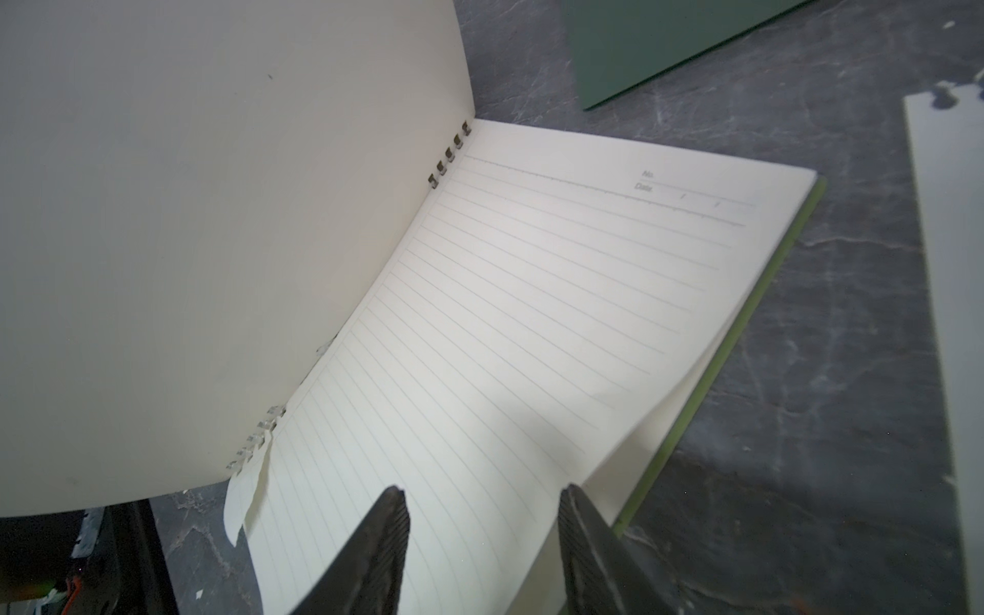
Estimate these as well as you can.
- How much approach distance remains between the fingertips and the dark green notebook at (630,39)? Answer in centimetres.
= 16.0
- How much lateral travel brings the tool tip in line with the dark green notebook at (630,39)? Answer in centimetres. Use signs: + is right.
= 7.7
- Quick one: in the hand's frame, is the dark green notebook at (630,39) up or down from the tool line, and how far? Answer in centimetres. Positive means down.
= -12.5
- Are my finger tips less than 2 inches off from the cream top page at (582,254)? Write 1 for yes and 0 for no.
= 0
